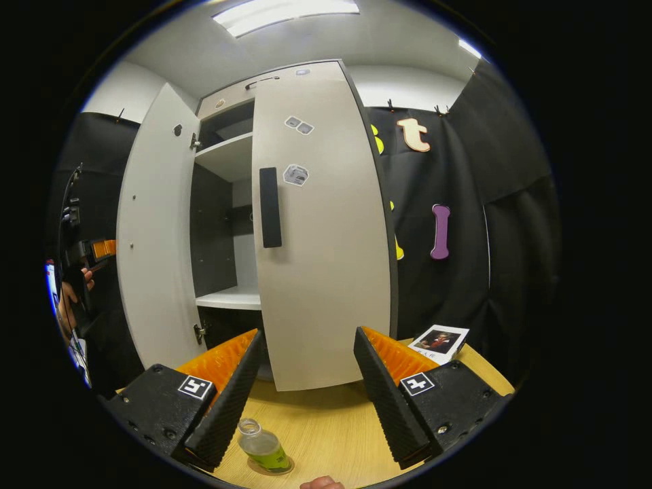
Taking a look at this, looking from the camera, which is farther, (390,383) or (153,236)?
(153,236)

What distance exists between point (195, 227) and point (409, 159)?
0.978 m

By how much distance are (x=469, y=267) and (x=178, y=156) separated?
4.325 feet

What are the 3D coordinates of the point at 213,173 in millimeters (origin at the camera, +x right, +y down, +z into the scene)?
(-387, -299, 608)

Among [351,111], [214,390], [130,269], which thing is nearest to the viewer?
[214,390]

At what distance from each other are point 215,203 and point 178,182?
0.675 feet

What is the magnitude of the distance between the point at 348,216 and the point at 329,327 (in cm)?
22.2

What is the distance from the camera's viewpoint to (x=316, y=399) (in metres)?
0.384

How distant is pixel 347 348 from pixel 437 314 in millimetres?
780

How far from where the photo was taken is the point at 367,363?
4.21 inches

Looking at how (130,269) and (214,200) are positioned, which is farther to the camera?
(214,200)

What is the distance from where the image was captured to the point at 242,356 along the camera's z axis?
9.9 cm

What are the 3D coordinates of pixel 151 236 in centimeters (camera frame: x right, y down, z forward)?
(-40.0, -3.5, 34.2)

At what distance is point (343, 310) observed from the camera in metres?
0.341

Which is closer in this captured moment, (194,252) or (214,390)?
(214,390)

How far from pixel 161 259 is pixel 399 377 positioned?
1.737ft

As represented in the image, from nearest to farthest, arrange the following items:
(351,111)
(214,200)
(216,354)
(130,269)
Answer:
(216,354), (130,269), (351,111), (214,200)

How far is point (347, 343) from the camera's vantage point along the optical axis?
0.335 m

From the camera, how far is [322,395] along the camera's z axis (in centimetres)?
40.3

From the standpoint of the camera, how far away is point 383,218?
377 millimetres

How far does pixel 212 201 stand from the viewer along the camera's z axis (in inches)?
24.02

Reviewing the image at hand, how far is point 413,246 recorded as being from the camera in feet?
2.877

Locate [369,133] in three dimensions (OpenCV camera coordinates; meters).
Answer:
(0.106, -0.286, 0.387)
